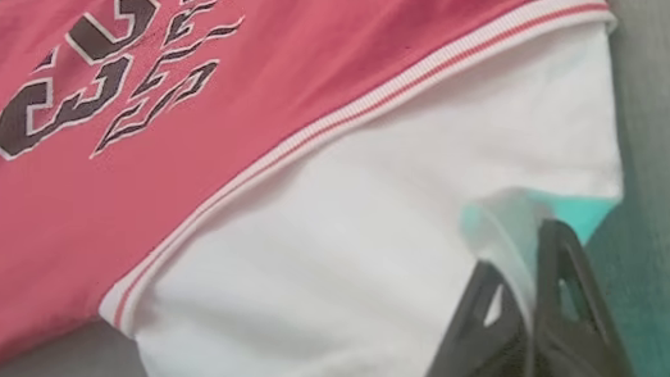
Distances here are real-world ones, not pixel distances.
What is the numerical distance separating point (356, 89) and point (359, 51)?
0.01m

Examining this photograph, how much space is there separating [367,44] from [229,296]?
9.0cm

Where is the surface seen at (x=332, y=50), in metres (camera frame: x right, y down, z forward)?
(0.000, -0.048, 0.229)

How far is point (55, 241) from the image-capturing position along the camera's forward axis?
0.888 ft

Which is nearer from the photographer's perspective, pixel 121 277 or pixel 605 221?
pixel 605 221

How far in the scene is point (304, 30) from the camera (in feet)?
0.83

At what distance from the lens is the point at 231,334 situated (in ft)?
0.58

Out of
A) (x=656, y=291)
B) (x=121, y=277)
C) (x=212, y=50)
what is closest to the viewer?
(x=656, y=291)

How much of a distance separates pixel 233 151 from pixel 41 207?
0.11 meters

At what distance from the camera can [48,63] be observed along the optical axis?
0.39 meters

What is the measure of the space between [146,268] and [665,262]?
0.15 m

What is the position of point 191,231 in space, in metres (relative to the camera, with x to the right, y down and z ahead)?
(-0.041, 0.013, 0.211)

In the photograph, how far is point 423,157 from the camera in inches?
6.85

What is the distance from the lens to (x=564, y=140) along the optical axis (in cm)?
14.8

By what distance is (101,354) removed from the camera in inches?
8.95

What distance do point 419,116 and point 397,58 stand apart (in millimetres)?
29

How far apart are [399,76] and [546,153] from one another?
0.07 m

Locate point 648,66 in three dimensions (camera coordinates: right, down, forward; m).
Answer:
(0.079, -0.032, 0.150)

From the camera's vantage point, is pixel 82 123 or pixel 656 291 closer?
pixel 656 291

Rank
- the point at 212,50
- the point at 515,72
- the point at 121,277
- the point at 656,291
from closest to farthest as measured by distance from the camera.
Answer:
the point at 656,291 → the point at 515,72 → the point at 121,277 → the point at 212,50

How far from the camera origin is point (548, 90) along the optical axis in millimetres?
161

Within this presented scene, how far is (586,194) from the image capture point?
13.6 centimetres
